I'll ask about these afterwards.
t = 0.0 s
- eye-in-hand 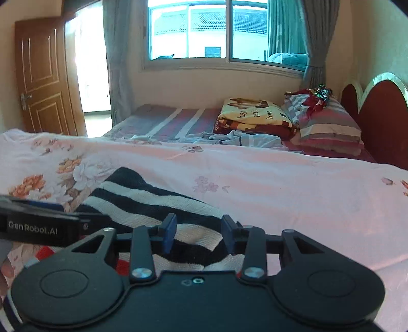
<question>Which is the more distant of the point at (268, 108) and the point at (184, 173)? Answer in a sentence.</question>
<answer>That's the point at (268, 108).</answer>
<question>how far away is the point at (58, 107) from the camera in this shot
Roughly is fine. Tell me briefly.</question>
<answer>Maybe 1.8 metres.</answer>
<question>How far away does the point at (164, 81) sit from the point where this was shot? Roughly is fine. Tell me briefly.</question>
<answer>Somewhere near 1.7 metres.</answer>
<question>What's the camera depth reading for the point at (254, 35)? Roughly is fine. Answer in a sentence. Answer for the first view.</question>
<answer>The camera is 2.2 metres from the point at (254, 35).</answer>
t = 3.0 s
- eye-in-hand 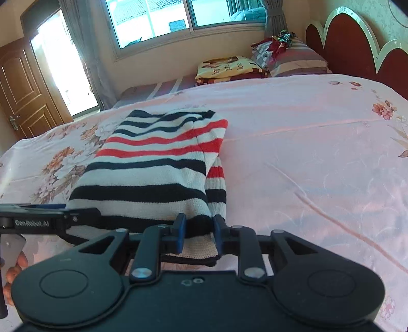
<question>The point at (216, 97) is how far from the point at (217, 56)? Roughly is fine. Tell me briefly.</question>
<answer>Roughly 1.5 metres in a straight line.</answer>
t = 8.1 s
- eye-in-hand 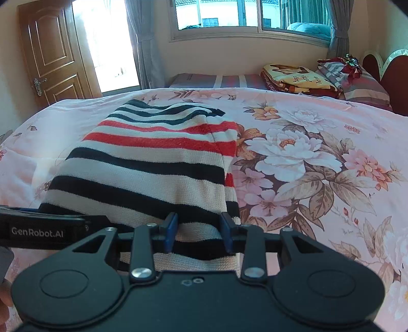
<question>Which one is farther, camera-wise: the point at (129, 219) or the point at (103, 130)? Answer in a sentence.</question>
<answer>The point at (103, 130) is further.</answer>
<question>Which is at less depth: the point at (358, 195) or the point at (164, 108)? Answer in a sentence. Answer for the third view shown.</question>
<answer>That would be the point at (358, 195).</answer>
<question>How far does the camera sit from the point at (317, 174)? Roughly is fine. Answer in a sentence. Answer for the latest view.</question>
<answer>It's roughly 0.2 metres from the lens.</answer>
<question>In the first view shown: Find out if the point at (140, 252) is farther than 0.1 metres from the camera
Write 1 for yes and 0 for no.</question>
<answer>0</answer>
